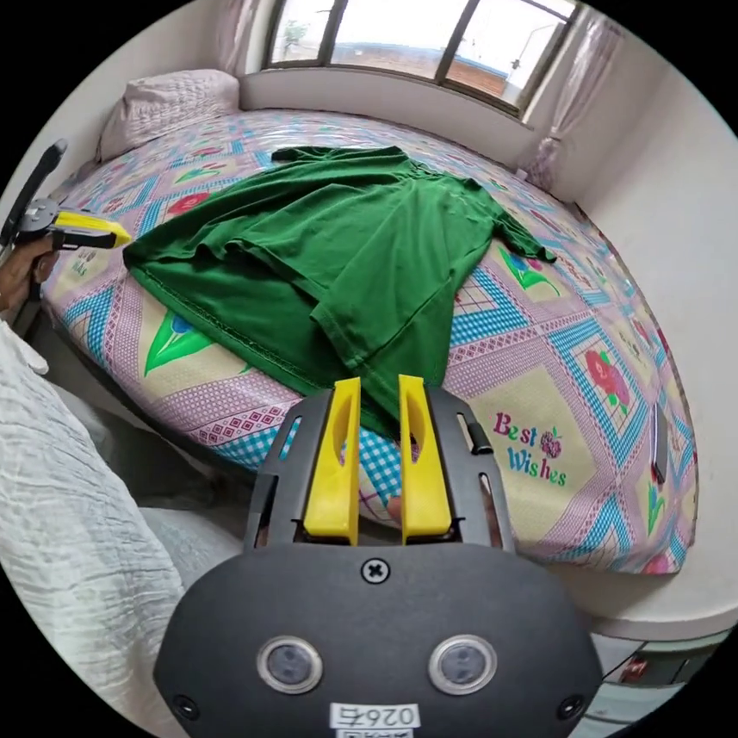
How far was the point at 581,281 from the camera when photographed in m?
0.485

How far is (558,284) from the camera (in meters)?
0.419

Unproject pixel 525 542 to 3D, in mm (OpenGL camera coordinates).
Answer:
(166, -182, -183)

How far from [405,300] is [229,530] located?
34.4cm

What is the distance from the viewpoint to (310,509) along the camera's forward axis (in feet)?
0.202

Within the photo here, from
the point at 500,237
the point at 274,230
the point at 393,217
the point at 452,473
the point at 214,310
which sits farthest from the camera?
the point at 500,237

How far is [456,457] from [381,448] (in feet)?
0.448

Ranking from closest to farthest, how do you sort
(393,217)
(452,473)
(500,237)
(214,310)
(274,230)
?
(452,473), (214,310), (274,230), (393,217), (500,237)

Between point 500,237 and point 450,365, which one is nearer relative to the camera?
point 450,365

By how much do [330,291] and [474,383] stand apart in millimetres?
187

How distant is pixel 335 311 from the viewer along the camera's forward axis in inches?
9.72

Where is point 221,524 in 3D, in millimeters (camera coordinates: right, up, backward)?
(-180, -181, -224)

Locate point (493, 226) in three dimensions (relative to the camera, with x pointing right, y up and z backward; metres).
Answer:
(0.269, 0.320, -0.441)

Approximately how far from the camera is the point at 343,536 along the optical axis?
56mm

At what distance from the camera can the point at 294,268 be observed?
0.874ft

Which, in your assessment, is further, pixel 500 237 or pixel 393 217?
pixel 500 237

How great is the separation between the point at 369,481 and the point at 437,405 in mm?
123

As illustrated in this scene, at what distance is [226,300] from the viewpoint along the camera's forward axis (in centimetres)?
23.9

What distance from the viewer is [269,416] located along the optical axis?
0.200 meters

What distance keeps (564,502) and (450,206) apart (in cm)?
59.6

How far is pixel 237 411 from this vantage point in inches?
7.67

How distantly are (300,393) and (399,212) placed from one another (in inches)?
13.89
